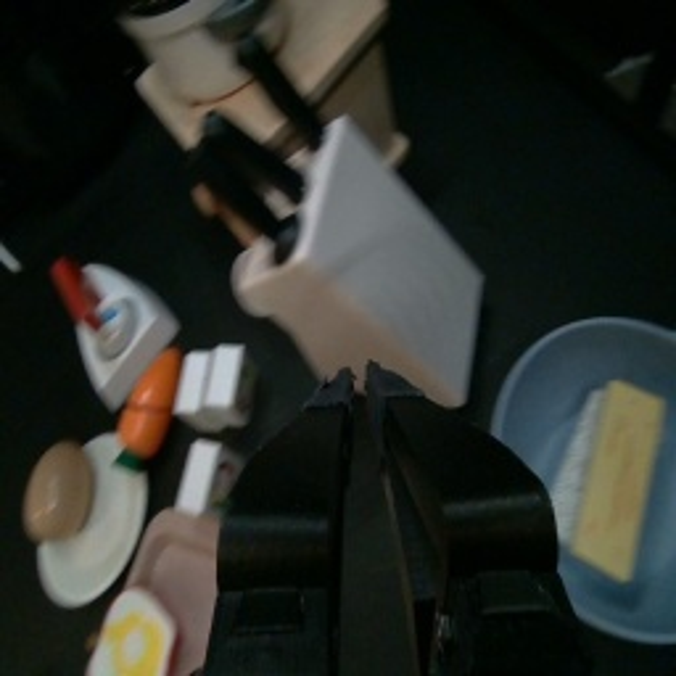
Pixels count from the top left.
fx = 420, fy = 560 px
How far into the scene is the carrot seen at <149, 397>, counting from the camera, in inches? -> The depth is 14.8 inches.
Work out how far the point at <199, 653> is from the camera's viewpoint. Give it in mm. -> 316 millimetres from the camera.
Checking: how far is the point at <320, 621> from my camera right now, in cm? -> Looks like 6.8 centimetres.
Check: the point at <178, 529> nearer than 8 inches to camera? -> no
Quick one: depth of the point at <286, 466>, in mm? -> Roughly 85 millimetres.
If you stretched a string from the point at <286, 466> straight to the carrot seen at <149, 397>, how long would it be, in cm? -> approx 33.4 centimetres
